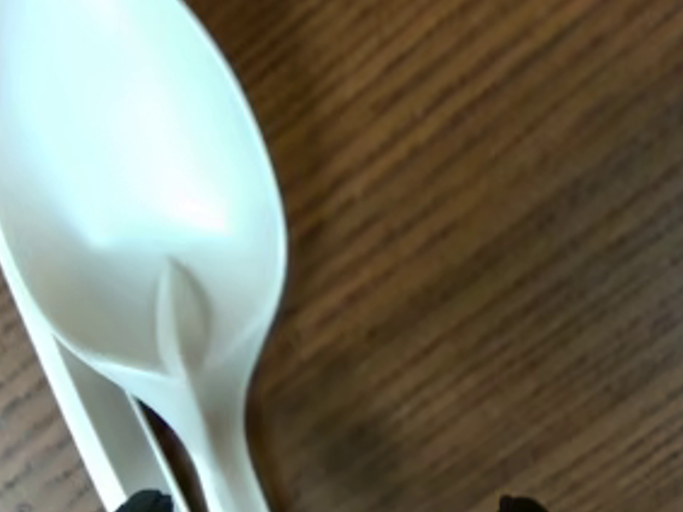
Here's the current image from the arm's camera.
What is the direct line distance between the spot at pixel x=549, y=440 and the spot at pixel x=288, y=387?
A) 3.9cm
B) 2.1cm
A)
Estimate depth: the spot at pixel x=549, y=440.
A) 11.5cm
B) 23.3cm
A)
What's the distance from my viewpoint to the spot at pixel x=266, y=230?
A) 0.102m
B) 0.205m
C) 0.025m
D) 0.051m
A)
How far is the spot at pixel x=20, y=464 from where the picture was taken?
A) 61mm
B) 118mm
B)
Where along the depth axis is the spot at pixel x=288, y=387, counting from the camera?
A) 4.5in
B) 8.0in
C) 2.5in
A)
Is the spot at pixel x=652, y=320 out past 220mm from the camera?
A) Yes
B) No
B)
